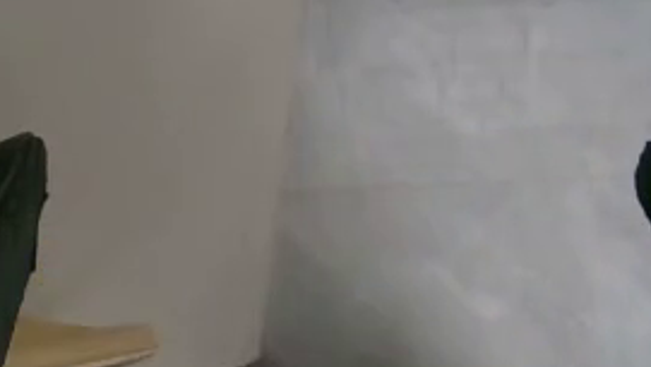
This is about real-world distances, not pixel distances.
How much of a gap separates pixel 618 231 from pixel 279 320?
36.2cm

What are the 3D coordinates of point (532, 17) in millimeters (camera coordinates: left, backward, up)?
(-214, -834, 174)

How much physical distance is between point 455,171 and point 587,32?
0.20 meters

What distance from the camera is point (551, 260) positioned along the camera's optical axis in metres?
0.83

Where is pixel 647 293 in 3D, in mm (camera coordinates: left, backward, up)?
(-328, -823, -113)

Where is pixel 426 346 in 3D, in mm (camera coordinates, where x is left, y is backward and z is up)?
(-103, -828, -170)

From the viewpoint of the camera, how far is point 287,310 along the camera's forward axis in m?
0.82

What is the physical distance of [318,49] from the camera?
33.50 inches

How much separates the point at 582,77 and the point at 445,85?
0.459 ft

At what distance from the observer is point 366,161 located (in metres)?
0.84

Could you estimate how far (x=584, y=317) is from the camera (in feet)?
2.70

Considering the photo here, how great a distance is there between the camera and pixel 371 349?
0.82 m

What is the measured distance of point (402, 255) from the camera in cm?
83.3

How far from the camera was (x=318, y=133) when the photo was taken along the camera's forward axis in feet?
2.76

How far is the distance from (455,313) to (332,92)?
0.27 meters

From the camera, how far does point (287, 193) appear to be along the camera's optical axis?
841 mm

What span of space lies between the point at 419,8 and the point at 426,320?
1.085ft

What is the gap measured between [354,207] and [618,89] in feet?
0.97
